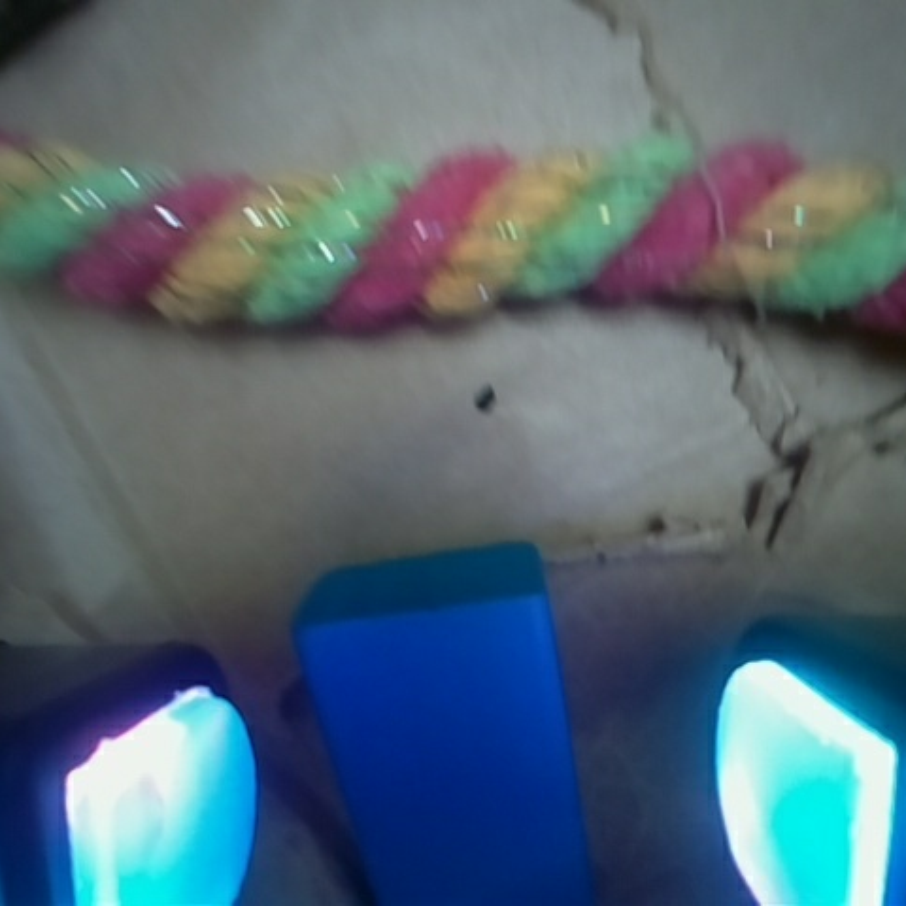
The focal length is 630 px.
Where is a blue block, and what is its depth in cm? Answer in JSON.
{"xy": [429, 652], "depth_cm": 7.0}
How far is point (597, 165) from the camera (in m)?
0.065
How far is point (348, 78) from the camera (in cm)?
7.9
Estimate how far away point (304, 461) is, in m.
0.087
